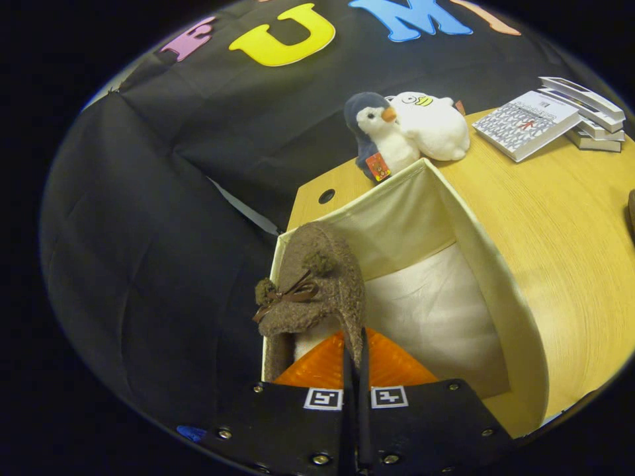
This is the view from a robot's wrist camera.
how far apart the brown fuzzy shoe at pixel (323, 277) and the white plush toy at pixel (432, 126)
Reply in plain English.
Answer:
A string stretched from the brown fuzzy shoe at pixel (323, 277) to the white plush toy at pixel (432, 126) would measure 36.2 cm.
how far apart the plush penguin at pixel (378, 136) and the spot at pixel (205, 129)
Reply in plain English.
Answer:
A string stretched from the plush penguin at pixel (378, 136) to the spot at pixel (205, 129) would measure 66.2 cm.
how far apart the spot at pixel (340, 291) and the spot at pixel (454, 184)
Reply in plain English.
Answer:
A string stretched from the spot at pixel (340, 291) to the spot at pixel (454, 184) would measure 33.8 cm.
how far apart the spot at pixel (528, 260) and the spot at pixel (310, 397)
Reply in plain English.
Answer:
A string stretched from the spot at pixel (528, 260) to the spot at pixel (310, 397) would measure 30.5 cm.
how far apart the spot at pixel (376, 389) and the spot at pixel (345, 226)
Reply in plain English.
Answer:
A string stretched from the spot at pixel (376, 389) to the spot at pixel (345, 226) would measure 18.7 cm.
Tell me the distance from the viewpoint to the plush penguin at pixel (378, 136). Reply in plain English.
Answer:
The plush penguin at pixel (378, 136) appears at a camera distance of 33.5 cm.
